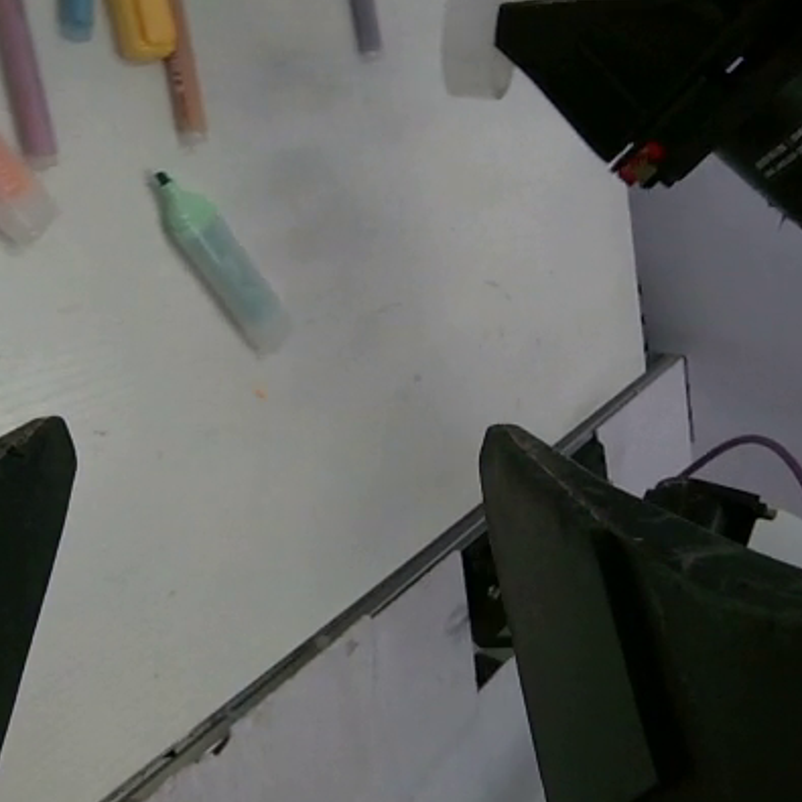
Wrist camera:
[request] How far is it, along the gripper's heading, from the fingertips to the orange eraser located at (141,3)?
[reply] 23.6 cm.
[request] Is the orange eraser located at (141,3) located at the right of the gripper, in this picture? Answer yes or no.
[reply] No.
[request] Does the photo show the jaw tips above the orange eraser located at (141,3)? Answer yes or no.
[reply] No.
